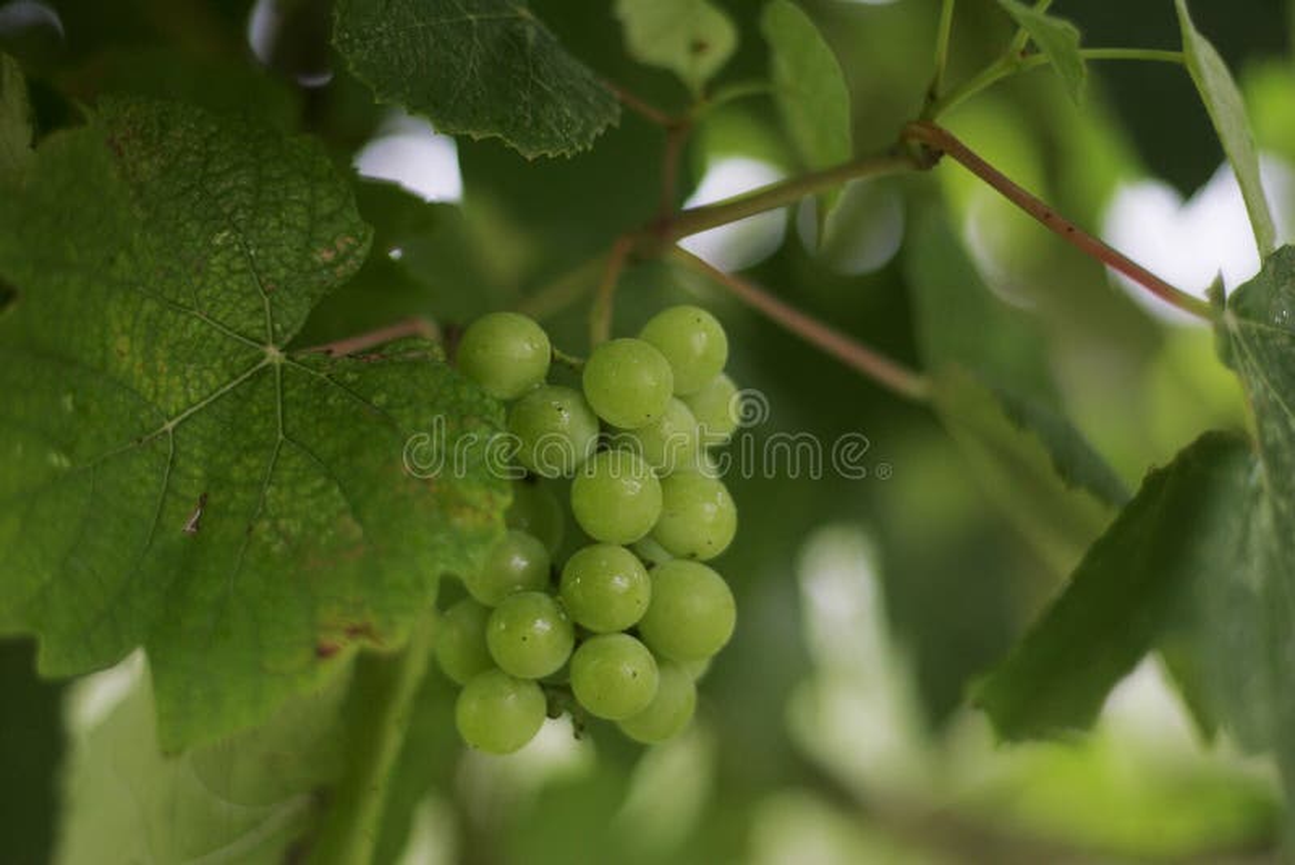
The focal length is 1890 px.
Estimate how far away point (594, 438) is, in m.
0.299
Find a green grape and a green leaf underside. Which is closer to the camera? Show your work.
Green grape: pixel (688, 611), depth ≈ 29.3 cm
Green leaf underside: pixel (1129, 590), depth ≈ 32.4 cm
Compare the depths: 29.3 < 32.4
Answer: green grape
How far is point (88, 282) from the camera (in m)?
0.280
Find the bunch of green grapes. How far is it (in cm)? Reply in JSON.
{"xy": [627, 533], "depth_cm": 29.1}
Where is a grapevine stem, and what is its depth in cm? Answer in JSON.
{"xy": [1051, 217], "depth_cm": 29.3}
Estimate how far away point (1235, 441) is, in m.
0.310
